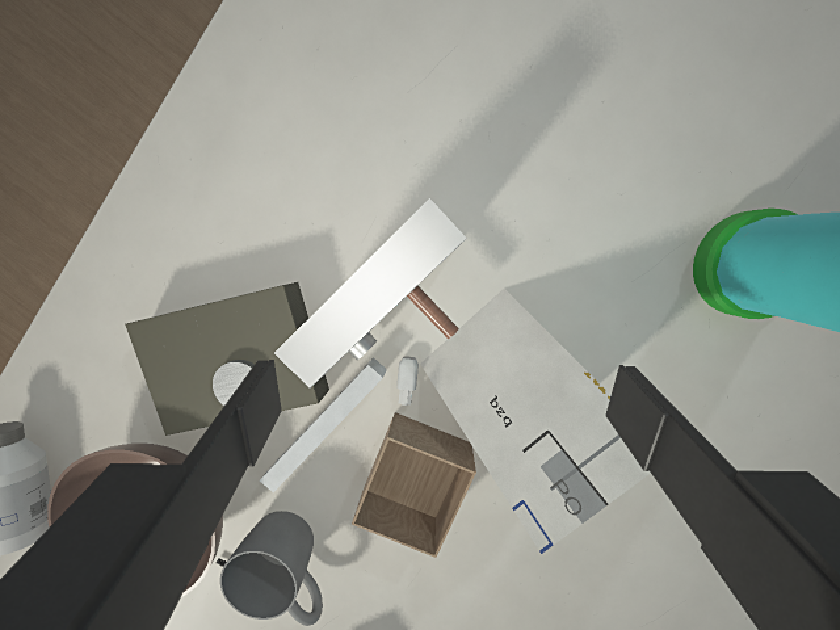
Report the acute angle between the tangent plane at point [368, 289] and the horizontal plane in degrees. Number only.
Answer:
0
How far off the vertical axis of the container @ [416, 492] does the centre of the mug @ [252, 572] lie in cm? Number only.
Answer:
16.3
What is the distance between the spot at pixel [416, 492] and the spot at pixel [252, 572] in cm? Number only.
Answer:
18.3
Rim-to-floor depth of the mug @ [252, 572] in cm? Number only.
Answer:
5.4
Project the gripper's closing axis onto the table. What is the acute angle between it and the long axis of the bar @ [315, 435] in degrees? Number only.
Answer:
49
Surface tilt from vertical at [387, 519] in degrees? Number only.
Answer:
0
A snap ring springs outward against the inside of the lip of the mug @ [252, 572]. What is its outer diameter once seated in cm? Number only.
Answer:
6.8
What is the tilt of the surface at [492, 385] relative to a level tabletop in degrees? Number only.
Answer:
44
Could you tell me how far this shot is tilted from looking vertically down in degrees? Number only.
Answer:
10
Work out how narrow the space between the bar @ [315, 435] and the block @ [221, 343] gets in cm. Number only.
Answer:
0.9
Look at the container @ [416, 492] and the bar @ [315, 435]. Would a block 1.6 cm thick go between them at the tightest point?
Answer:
yes
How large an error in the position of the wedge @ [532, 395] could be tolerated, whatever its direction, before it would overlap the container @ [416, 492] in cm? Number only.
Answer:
1.8
